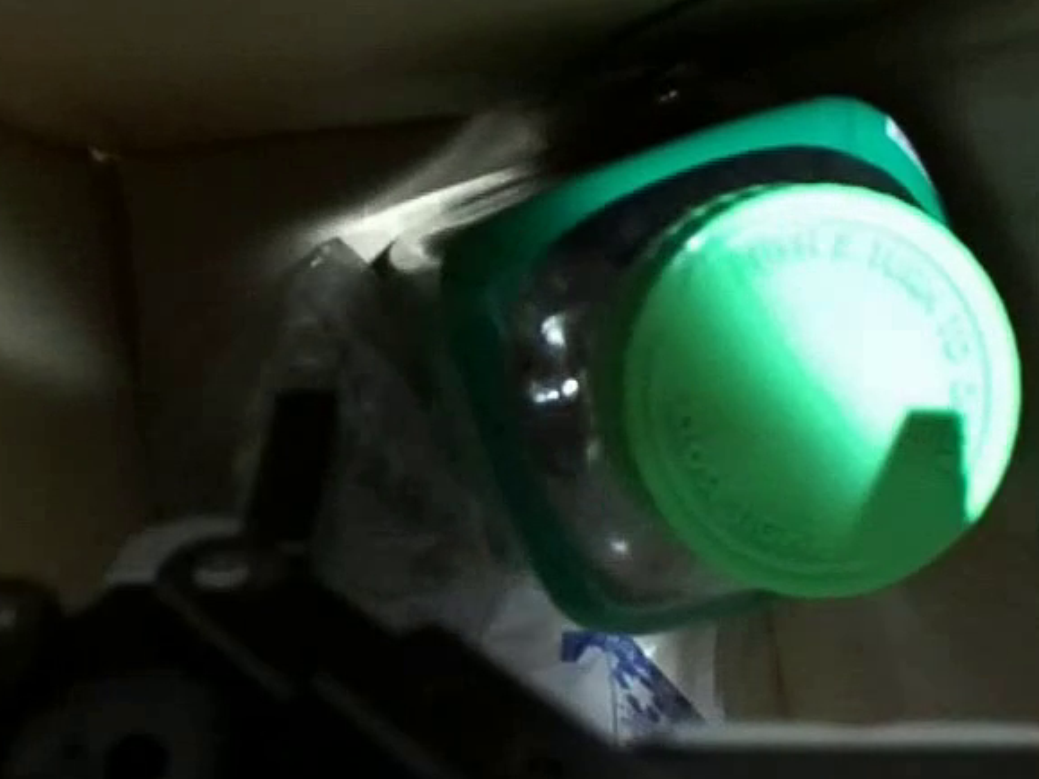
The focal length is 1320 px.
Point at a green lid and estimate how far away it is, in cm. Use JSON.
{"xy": [811, 392], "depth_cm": 17.9}
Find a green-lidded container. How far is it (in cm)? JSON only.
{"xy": [731, 338], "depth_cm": 18.0}
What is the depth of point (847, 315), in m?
0.18
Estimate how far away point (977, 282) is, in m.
0.18
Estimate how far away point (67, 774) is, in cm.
11.1
